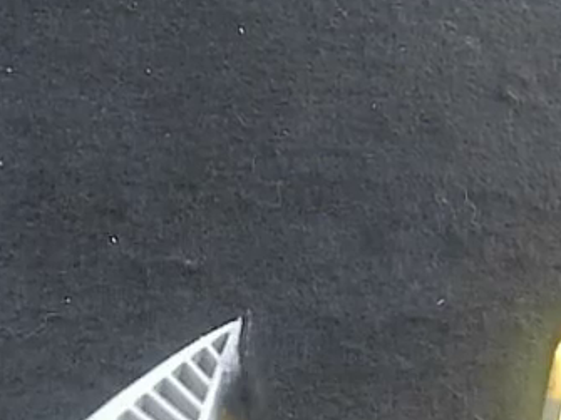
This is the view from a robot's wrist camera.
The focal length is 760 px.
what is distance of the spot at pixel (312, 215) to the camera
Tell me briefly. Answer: Estimated at 0.204 metres.
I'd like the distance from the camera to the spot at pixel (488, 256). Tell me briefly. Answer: Approximately 0.209 metres.
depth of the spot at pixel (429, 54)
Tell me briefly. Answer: It's roughly 0.241 metres from the lens.
